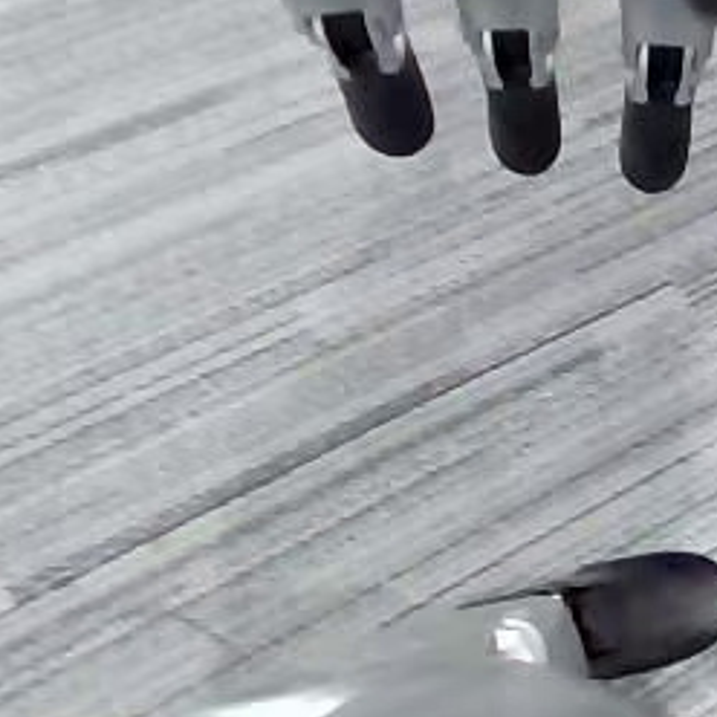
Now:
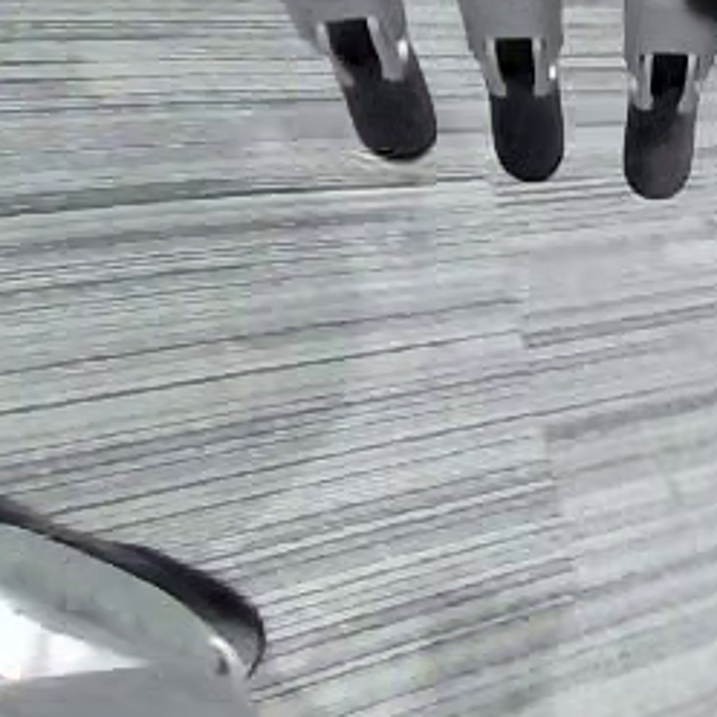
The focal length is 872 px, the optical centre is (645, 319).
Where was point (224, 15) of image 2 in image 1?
[397, 225]
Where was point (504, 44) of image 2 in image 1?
on the gripper
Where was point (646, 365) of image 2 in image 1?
out of view
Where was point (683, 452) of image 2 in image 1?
out of view
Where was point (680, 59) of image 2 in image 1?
on the gripper
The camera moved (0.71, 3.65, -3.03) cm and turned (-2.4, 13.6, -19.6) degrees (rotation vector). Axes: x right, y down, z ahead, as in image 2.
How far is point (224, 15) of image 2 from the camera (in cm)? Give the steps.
In image 1: (397, 225)
Lens distortion: small
Corrected for the turn = (397, 225) rotated by (2.4, -13.6, 19.6) degrees = (213, 53)
Disparity in y = 53 - 15 = 38 px
Pixels from centre = 53 - 319 = -266 px
Depth = (focal length * move down - pixels from centre * move ahead) / disparity = (872 * 3.65 - (-266) * (-3.03)) / 38 = (3182.8 - 805.98) / 38 = 2376.82 / 38 = 62.5 cm
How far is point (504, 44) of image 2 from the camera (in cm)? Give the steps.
In image 1: it moves with the camera, so can't triangulate
Depth ~ 17.3 cm
